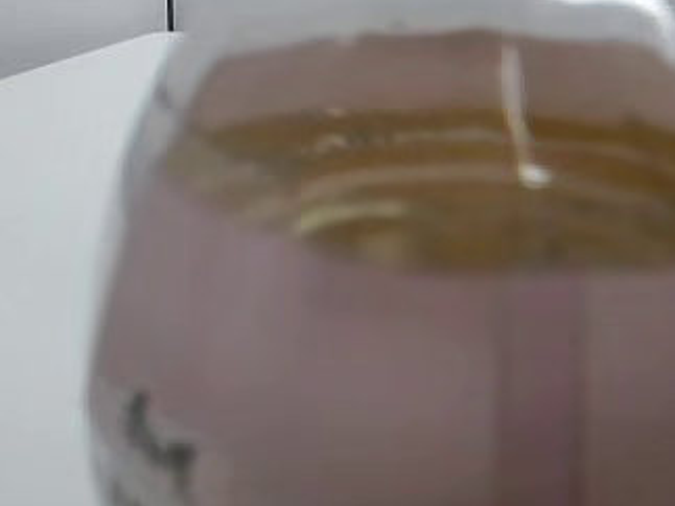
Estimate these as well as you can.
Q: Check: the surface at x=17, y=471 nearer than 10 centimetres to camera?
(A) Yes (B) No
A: B
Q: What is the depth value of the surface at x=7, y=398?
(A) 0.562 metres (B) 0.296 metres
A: B
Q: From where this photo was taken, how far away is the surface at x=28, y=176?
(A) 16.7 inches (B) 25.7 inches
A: A
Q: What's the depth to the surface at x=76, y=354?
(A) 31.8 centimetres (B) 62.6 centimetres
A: A
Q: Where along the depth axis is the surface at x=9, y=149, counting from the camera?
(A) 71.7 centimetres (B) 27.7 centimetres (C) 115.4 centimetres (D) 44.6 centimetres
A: D
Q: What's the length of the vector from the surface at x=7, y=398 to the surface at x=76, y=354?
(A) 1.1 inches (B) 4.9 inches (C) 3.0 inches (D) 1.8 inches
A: A
